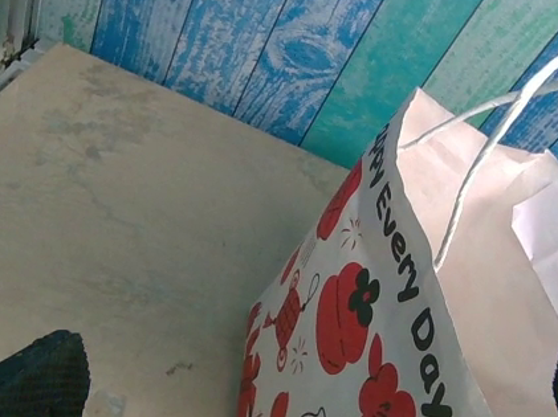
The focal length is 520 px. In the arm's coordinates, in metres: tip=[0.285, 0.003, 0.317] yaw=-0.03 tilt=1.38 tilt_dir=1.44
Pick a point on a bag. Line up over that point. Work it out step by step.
Bag: at (392, 354)
Where the gripper would land: below the picture
Gap right in the picture ≈ 0.078 m
Gap up in the picture ≈ 0.070 m
Picture right, in the arm's axes = (cos(yaw), sin(yaw)) = (cos(-0.03), sin(-0.03)) = (1.000, -0.030)
Picture up, in the arm's axes = (-sin(yaw), cos(yaw)) = (0.030, 1.000)
Move = gap right × picture right + gap up × picture up = 0.078 × (1.000, -0.030) + 0.070 × (0.030, 1.000) = (0.080, 0.068) m
Target = tip + move = (0.285, 0.003) + (0.080, 0.068) = (0.365, 0.071) m
Distance to move = √(0.080² + 0.068²) = 0.105 m
Lined up before the move (within 0.02 m)? 0.105 ≥ 0.02, so no
